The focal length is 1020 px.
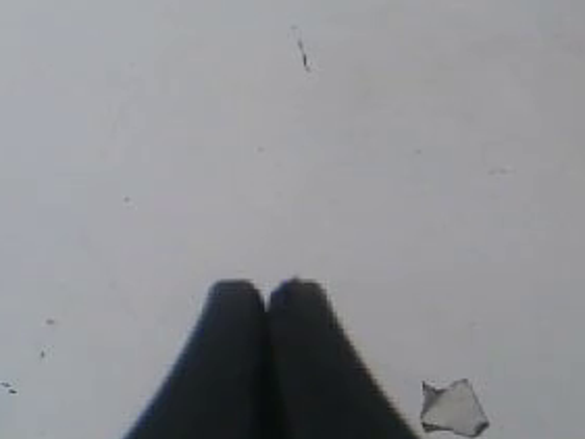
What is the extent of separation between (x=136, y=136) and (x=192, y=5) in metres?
0.12

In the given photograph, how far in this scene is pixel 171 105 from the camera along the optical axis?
0.45 metres

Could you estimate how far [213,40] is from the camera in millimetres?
497

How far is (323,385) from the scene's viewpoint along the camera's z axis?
9.4 cm

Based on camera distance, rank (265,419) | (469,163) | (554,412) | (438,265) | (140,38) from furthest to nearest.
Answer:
(140,38), (469,163), (438,265), (554,412), (265,419)

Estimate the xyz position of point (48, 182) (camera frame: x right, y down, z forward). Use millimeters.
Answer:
(-97, -15, 407)

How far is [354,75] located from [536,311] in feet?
0.52

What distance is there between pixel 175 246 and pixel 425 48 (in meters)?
0.19

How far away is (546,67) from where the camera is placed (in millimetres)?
491

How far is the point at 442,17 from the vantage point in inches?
20.68

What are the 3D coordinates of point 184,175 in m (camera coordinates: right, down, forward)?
(-0.044, -0.017, 0.413)

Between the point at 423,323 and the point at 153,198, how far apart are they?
116mm

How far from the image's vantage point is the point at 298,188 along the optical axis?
0.41 m

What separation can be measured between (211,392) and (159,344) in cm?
25.5

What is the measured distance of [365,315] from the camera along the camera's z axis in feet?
1.17

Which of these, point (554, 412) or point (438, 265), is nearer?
point (554, 412)

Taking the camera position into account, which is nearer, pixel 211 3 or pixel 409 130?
pixel 409 130

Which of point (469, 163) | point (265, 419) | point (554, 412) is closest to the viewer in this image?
point (265, 419)

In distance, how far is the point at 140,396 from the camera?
32.6 cm

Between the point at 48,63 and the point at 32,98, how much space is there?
31 millimetres

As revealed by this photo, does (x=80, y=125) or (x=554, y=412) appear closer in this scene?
(x=554, y=412)

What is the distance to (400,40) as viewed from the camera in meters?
0.51

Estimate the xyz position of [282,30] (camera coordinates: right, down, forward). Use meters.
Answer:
(-0.005, -0.095, 0.509)
